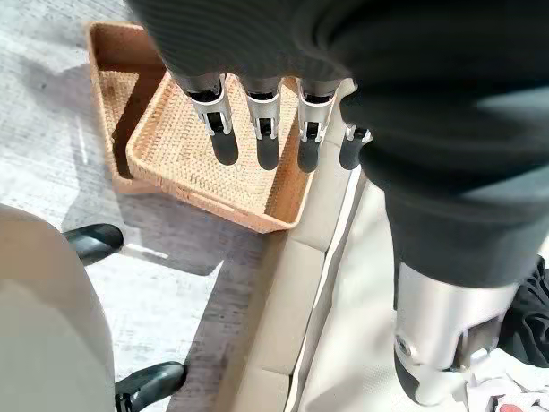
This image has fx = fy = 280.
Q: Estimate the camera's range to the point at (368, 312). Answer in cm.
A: I'd say 35.2 centimetres.
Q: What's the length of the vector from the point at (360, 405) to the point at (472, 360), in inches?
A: About 12.3 inches apart.
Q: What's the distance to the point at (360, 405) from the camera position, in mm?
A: 304 millimetres.
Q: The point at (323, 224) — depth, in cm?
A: Roughly 46.0 centimetres from the viewpoint.
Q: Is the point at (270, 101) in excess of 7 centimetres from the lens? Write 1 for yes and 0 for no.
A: 1
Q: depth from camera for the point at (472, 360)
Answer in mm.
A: About 63 millimetres from the camera.
